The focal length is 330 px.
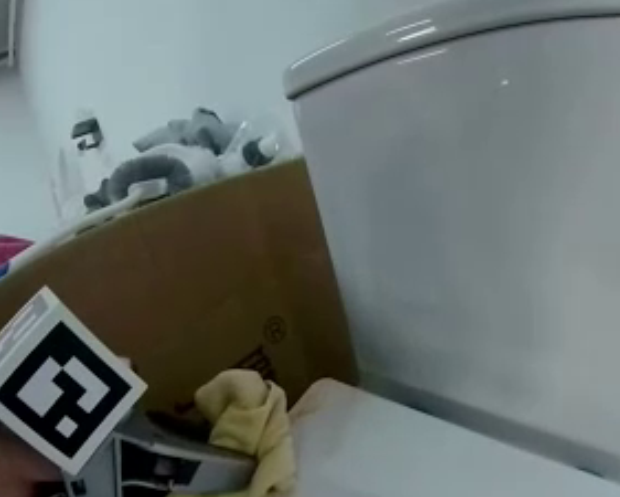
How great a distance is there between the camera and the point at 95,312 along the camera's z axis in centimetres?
29.0

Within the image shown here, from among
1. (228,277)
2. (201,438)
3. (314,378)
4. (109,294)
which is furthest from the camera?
(314,378)

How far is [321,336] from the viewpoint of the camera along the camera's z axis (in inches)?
18.49

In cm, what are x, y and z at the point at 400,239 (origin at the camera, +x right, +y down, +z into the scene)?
(7.0, -0.9, 25.9)

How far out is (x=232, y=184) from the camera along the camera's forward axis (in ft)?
1.259

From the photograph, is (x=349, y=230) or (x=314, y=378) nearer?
(x=349, y=230)

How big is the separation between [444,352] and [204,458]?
0.209 meters

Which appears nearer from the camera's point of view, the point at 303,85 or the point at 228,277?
the point at 303,85

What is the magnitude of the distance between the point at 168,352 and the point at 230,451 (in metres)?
0.151

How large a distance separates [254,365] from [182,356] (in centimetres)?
9.6

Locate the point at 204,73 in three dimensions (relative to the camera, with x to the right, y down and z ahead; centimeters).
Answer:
(-23.5, -39.3, 74.8)

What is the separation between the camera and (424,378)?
28.5 centimetres

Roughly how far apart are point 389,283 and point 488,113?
0.506 ft

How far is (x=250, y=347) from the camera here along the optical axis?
39.9cm

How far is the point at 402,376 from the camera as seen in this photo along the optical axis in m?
0.307

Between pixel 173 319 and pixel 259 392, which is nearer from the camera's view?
pixel 259 392

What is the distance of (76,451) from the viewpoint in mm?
135

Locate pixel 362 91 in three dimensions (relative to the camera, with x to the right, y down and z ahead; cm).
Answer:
(3.5, -11.3, 24.0)

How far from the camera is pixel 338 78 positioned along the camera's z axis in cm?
25.0

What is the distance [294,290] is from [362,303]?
0.143 m

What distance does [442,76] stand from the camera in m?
0.194

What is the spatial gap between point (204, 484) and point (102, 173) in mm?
1762

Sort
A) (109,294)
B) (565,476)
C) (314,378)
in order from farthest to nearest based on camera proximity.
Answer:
(314,378) → (109,294) → (565,476)
